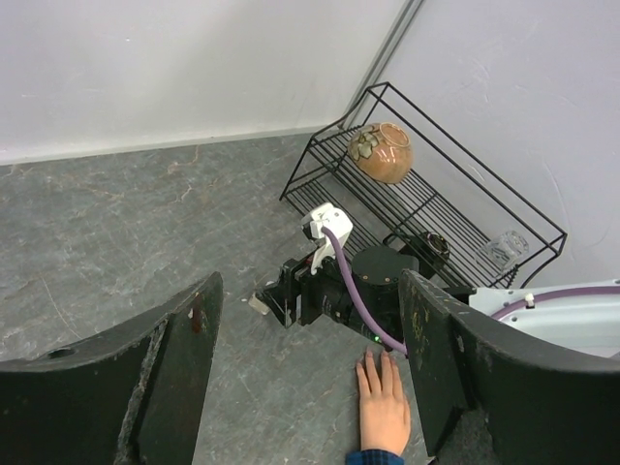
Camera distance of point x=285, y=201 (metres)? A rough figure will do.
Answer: 0.78m or so.
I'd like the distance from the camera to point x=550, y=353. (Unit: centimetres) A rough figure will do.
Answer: Around 8cm.
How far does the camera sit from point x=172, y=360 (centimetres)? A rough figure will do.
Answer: Approximately 9cm.
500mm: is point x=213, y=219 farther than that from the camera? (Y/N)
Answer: Y
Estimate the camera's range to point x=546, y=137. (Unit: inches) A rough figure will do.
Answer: Maybe 29in.
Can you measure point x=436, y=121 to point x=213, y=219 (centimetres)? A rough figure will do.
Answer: Roughly 56cm in a straight line.
